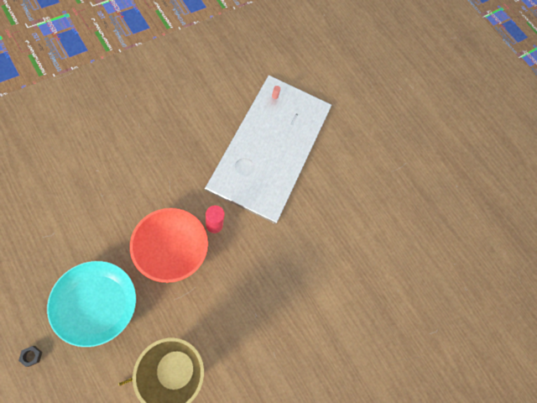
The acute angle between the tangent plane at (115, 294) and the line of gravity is 90 degrees.
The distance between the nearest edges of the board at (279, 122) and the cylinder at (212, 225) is 1 inch.
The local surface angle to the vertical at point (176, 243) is 90 degrees.
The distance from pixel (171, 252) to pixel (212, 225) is 3 inches.
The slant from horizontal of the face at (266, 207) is 0 degrees.
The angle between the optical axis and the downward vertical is 22 degrees.
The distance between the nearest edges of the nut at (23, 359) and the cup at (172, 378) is 5 inches.
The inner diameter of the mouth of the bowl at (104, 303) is 4 inches.
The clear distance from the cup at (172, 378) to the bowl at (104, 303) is 2 inches.
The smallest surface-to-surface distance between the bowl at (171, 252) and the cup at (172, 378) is 3 inches.
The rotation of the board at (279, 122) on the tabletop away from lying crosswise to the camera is 66 degrees.
